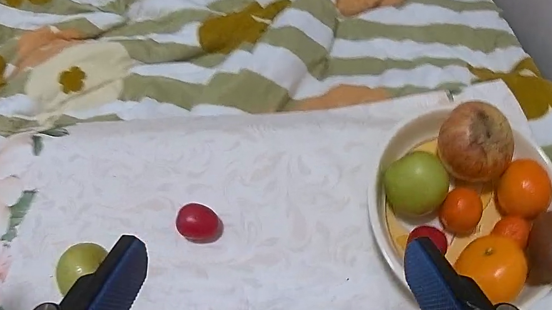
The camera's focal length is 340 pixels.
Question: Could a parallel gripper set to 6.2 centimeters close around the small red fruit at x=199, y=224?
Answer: Yes.

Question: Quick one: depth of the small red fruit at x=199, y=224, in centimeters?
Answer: 26 centimeters.

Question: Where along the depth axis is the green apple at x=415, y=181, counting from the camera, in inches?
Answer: 9 inches.

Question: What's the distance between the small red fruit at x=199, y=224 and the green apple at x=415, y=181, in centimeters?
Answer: 17 centimeters.

